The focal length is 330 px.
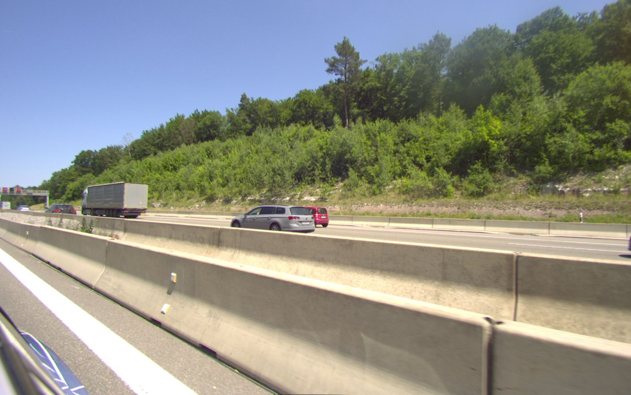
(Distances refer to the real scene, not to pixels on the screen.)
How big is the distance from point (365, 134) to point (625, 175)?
27.5 metres

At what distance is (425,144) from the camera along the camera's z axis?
37.2 m

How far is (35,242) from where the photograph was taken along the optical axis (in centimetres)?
983

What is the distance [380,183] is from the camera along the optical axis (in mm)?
35537

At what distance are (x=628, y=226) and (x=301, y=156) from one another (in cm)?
3707

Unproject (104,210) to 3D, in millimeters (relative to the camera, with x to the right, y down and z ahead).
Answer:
(-26088, 1746, 41393)

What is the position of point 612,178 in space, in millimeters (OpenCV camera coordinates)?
(22307, -1271, 24209)

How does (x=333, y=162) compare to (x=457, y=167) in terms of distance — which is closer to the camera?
(x=457, y=167)

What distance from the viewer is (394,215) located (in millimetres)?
30349

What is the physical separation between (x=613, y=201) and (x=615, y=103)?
28.4ft

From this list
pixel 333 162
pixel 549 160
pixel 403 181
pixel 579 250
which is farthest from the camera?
pixel 333 162

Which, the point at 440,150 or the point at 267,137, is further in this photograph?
the point at 267,137

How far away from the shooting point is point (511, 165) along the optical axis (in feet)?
98.7

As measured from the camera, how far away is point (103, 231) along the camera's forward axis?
42.3 feet

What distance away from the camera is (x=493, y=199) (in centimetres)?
2743

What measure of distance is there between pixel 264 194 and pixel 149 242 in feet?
129

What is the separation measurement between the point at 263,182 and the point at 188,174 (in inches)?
942

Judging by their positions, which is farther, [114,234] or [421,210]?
[421,210]

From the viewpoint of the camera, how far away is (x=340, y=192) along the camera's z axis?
1567 inches

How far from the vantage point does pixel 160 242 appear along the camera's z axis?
9523mm

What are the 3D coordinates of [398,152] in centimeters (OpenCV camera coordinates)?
(1079, -522, 4018)

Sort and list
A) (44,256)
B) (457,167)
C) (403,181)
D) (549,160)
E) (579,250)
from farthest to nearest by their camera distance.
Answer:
(403,181), (457,167), (549,160), (579,250), (44,256)

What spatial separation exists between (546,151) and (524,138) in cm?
270
